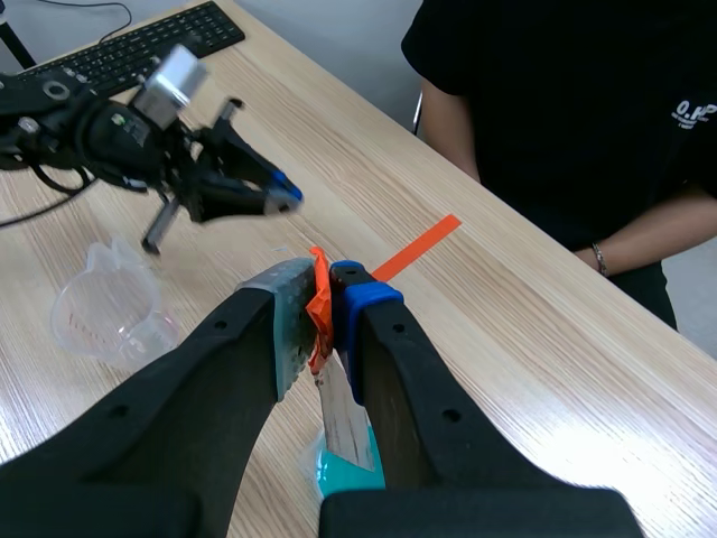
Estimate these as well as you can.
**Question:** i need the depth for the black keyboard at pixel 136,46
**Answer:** about 70.7cm

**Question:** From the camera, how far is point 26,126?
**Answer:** about 30.4cm

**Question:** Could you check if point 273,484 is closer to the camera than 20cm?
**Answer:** no

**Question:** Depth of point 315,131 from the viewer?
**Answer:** about 62.0cm

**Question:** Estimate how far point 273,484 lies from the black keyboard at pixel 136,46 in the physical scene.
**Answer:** about 70.3cm

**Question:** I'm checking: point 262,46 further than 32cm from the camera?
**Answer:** yes

